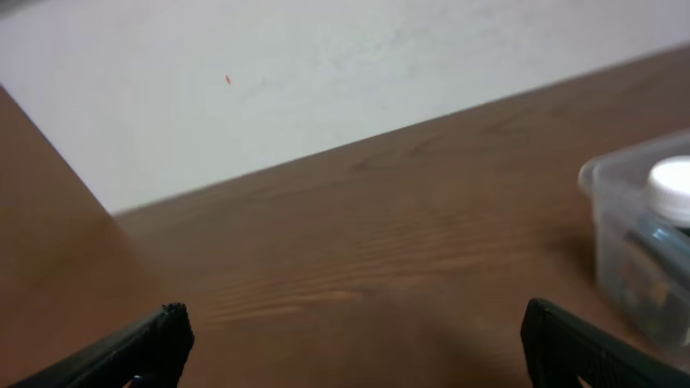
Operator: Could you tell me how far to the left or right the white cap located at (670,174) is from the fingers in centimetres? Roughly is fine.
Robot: right 16
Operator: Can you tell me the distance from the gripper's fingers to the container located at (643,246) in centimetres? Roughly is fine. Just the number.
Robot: 18
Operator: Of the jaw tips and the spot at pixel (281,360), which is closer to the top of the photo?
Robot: the jaw tips
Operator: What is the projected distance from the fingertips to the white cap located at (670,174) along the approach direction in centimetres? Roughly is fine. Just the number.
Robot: 9
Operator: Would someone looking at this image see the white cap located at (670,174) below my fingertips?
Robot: no
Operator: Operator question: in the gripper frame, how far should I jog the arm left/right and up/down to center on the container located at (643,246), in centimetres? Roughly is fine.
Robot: right 16, down 3
